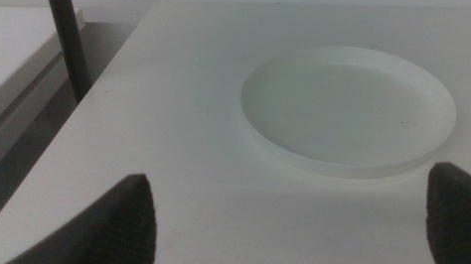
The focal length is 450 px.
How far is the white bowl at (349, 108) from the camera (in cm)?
37.9
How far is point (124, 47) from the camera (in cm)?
52.0
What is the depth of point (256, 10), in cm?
61.4
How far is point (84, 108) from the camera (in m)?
0.41
